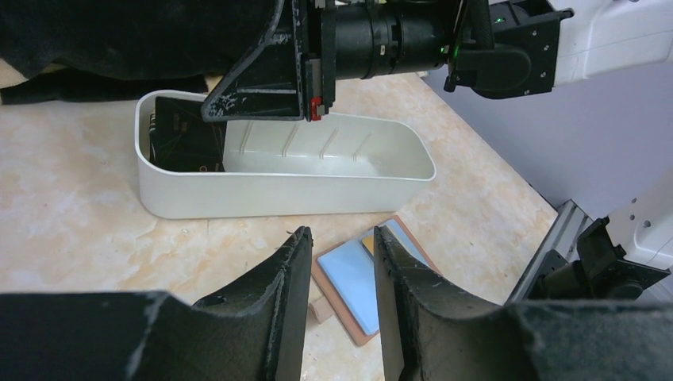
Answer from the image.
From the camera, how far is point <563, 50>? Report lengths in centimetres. 25.1 cm from the camera.
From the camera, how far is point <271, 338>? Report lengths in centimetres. 6.3 cm from the camera.
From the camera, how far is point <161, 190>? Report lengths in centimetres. 29.3 cm from the camera.
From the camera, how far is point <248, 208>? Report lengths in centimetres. 35.8 cm from the camera.
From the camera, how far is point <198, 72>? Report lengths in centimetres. 42.8 cm from the camera.
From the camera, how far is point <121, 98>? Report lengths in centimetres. 39.2 cm from the camera.
